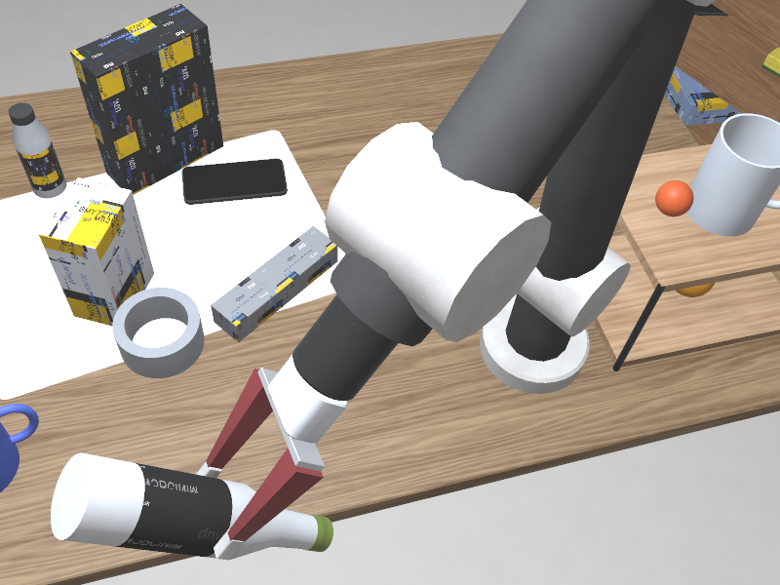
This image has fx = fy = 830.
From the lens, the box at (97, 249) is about 93 cm away.
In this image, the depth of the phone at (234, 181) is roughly 120 cm.
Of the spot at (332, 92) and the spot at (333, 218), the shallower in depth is the spot at (333, 218).
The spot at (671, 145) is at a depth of 132 cm.
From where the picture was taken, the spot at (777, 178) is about 90 cm away.
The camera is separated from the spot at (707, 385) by 106 cm.
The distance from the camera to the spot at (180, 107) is 114 cm.
